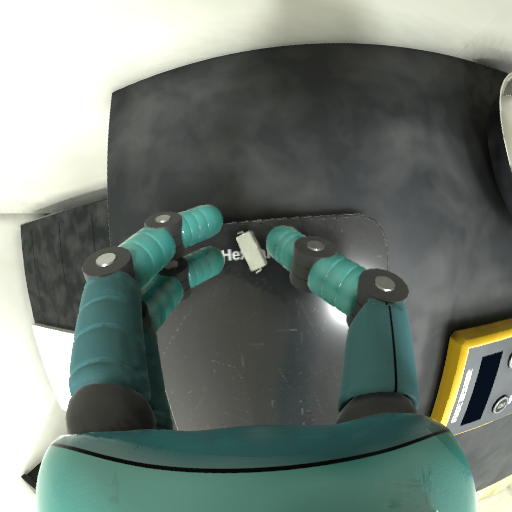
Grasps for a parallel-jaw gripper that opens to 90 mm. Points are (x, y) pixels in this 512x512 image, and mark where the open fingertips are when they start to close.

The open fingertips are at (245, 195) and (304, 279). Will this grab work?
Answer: No

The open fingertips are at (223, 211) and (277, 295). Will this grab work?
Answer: Yes

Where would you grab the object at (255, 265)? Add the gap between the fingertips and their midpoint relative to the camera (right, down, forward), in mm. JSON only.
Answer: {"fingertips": [[230, 262], [277, 239]], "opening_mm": 32, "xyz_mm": [-2, -3, 155]}

